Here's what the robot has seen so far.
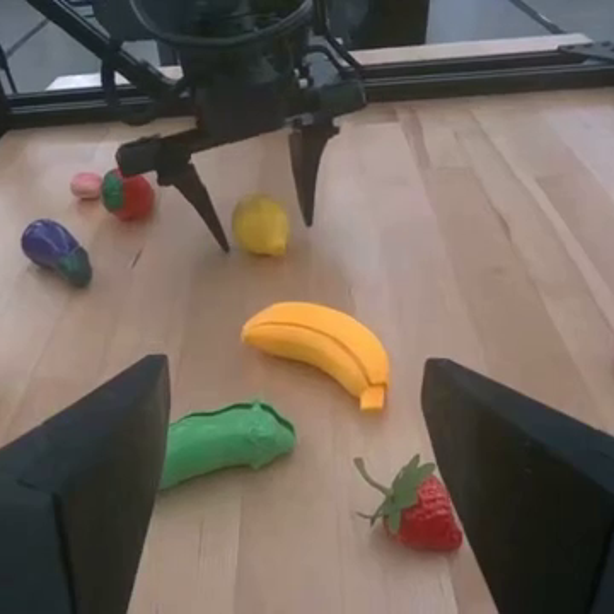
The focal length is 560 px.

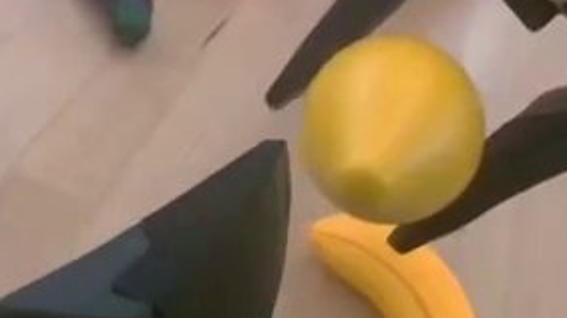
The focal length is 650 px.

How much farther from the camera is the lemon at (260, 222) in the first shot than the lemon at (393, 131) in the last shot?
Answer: 0.273 m
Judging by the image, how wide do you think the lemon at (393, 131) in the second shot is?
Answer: 0.040 m
